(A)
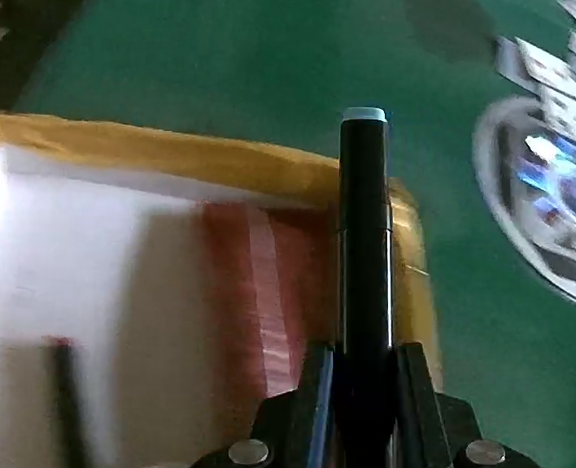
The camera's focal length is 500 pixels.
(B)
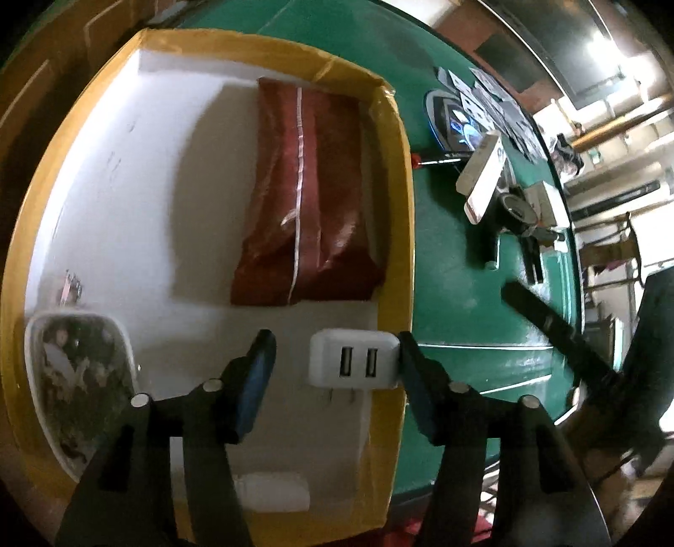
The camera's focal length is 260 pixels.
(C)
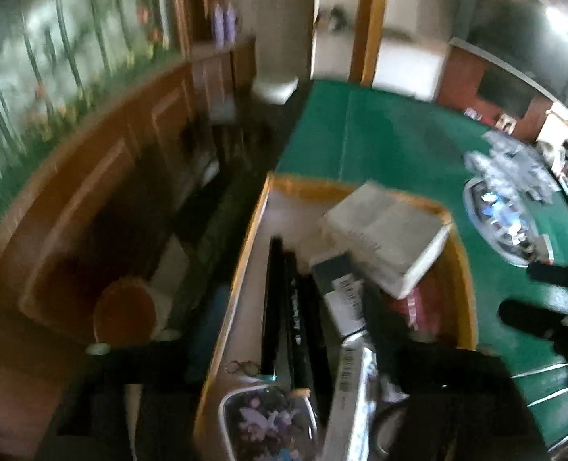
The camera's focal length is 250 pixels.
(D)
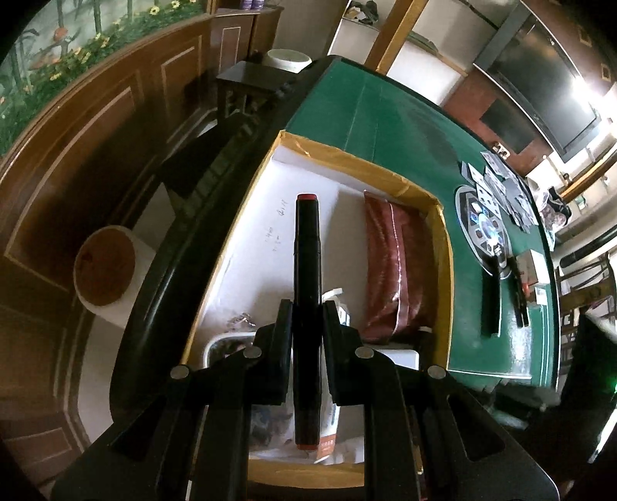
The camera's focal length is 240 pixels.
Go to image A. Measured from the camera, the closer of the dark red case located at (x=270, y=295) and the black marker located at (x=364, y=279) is the black marker.
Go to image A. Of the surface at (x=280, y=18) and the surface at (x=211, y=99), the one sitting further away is the surface at (x=280, y=18).
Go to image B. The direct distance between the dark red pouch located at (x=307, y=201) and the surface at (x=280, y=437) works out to 0.134 meters.
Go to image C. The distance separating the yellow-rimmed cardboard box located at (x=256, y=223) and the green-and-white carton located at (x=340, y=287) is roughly 0.102 meters.
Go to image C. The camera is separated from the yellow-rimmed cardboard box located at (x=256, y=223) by 0.239 meters.
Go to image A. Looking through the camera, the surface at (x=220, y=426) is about 0.213 meters away.
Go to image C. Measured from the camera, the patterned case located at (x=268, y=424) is 0.132 meters away.
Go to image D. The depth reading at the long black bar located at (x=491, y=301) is 0.283 meters.
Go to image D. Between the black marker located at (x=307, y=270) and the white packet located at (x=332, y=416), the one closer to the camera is the black marker.
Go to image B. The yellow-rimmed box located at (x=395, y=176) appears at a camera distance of 0.152 meters.
